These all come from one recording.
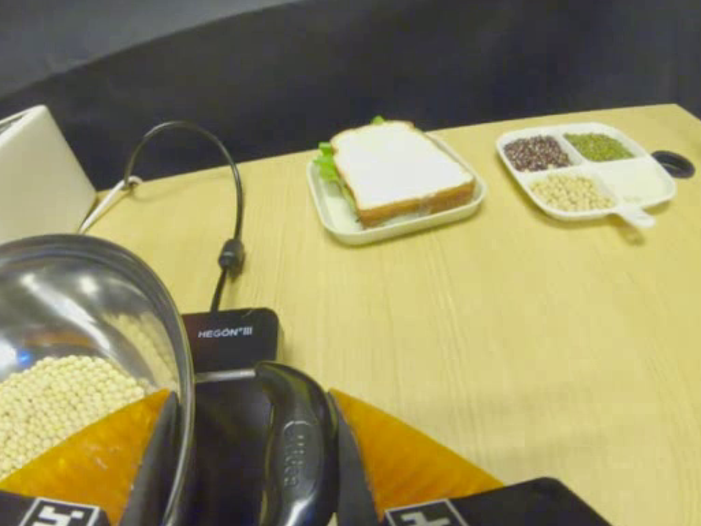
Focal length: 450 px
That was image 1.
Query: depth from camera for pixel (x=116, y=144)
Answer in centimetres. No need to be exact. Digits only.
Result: 54
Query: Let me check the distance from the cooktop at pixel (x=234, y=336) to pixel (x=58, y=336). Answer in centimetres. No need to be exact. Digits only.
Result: 10
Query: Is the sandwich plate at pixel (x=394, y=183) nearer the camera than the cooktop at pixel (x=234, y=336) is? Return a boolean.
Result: false
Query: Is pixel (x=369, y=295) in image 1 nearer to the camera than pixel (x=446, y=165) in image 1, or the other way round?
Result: pixel (x=369, y=295) in image 1
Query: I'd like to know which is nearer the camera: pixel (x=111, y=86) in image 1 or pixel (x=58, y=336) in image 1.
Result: pixel (x=58, y=336) in image 1
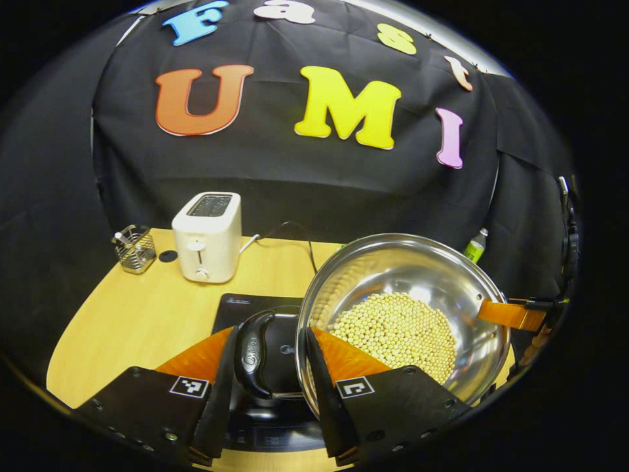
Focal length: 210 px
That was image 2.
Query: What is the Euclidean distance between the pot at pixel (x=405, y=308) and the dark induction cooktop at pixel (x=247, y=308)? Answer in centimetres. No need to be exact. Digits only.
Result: 25
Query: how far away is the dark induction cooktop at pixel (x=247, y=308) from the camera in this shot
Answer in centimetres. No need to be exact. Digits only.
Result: 32
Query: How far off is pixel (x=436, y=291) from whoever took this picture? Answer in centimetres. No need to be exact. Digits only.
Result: 23
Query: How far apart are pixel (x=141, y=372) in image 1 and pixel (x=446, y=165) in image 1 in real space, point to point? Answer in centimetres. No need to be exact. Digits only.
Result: 31
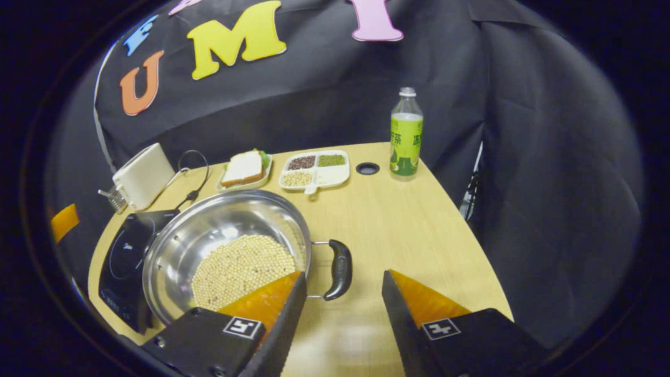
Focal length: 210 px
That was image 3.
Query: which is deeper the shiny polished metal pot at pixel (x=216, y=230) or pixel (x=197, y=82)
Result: pixel (x=197, y=82)
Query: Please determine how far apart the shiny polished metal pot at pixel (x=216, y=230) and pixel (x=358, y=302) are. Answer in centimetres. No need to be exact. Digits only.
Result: 26
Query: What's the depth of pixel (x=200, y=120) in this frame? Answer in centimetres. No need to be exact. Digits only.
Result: 58
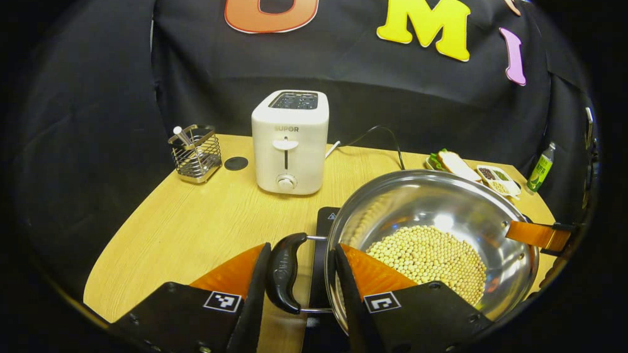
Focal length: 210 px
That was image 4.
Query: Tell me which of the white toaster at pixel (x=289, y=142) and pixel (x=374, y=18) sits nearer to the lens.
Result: white toaster at pixel (x=289, y=142)
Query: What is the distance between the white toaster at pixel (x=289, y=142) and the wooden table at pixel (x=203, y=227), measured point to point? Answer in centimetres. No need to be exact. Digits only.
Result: 19
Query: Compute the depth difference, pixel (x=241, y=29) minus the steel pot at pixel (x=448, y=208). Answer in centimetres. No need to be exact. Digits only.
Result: 17
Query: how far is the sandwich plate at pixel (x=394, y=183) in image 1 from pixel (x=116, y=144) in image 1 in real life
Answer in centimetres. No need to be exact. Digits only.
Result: 43
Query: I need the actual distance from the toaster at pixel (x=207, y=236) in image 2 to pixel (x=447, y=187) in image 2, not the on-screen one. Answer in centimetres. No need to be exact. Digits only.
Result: 86
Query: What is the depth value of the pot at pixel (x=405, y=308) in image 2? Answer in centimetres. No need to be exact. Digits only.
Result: 21
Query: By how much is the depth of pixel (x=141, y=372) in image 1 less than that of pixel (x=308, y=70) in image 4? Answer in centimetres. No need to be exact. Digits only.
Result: 28
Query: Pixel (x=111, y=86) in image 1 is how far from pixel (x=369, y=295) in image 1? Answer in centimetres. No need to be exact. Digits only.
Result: 48
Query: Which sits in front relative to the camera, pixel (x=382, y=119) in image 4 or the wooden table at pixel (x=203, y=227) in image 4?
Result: wooden table at pixel (x=203, y=227) in image 4
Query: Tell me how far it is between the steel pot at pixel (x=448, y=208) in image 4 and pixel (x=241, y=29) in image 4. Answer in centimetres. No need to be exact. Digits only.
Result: 65
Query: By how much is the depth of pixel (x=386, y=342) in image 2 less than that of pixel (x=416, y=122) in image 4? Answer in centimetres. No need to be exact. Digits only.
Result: 37
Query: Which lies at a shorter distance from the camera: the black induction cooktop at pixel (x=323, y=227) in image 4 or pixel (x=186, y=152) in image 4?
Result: black induction cooktop at pixel (x=323, y=227) in image 4
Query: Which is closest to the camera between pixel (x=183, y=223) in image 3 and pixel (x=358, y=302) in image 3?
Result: pixel (x=358, y=302) in image 3
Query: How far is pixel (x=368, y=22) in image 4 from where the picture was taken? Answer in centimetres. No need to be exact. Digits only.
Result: 38
